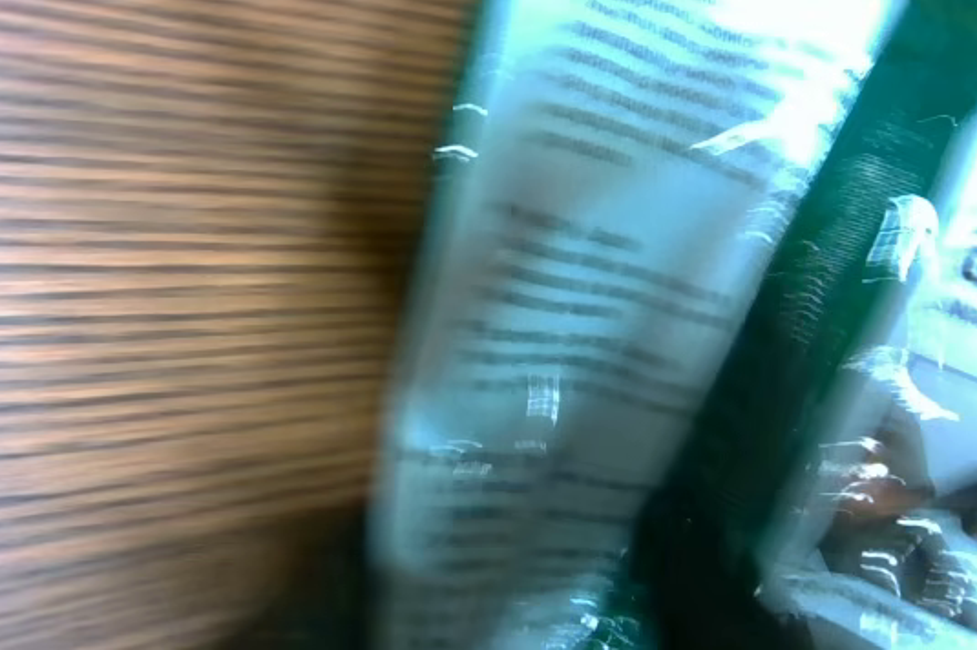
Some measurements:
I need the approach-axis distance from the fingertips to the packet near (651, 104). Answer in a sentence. Moving straight along its axis, the tool tip reaches the level of the packet near (651, 104) after 1.3 cm.
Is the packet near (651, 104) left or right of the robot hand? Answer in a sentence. With the gripper as reference, the packet near (651, 104) sits to the right.
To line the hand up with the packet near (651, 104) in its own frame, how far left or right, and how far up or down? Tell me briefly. Move 1.9 cm right and 6.4 cm up.
